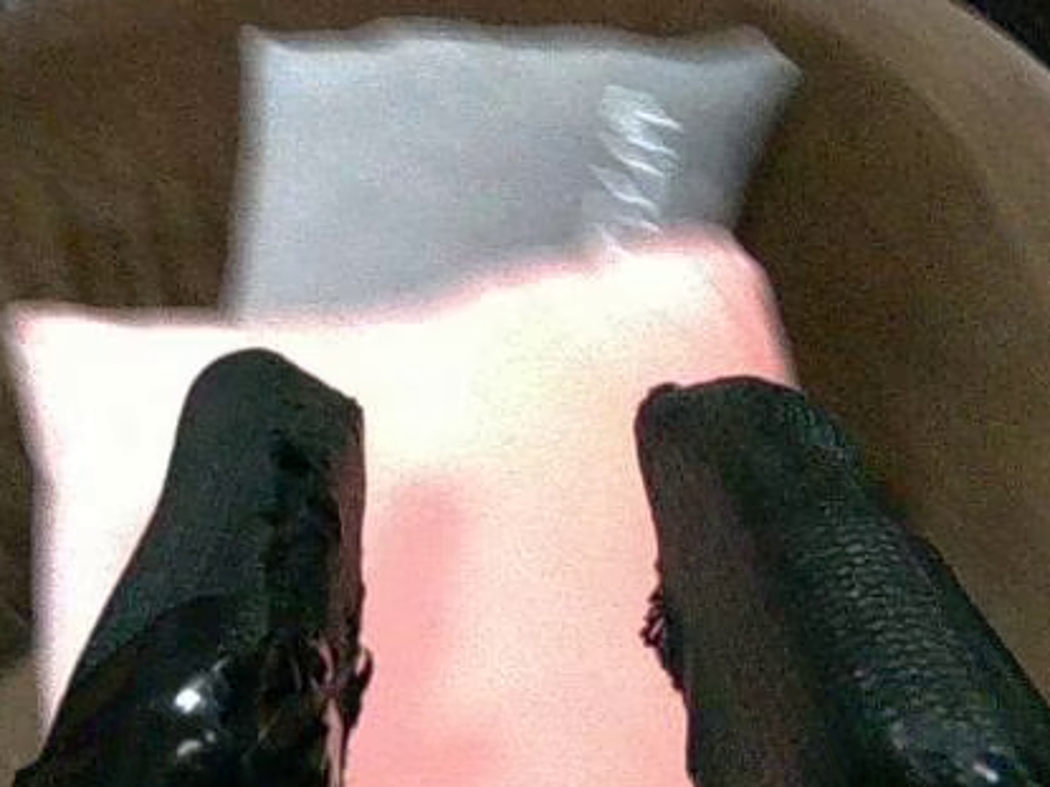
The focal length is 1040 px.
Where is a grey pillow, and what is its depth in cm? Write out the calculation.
Pixel: (423, 153)
Edges: (242, 172), (762, 144)
Size in the image = sqrt((762 - 242)^2 + (172 - 144)^2) = 521 px
Real size ≈ 25.5 cm
Depth = focal length * real size / size in the image = 1040 * 25.5 / 521 = 50.9 cm
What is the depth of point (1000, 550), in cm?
36.2
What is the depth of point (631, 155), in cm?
43.7
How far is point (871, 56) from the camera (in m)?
0.46
